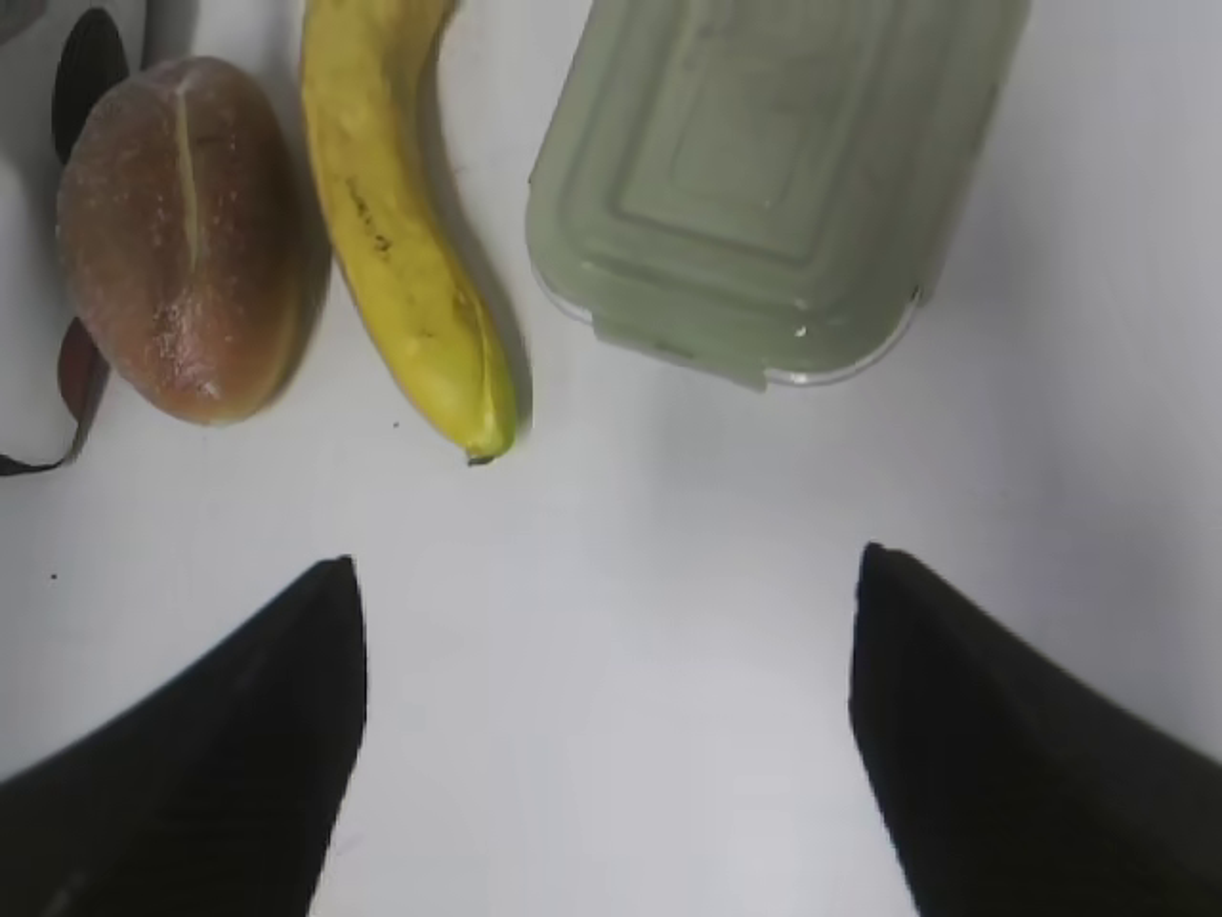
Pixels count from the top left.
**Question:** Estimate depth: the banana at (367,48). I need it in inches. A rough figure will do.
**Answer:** 11 in

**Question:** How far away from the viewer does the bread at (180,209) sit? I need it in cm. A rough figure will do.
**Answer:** 26 cm

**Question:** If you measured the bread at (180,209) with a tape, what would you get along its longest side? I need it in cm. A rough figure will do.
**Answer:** 11 cm

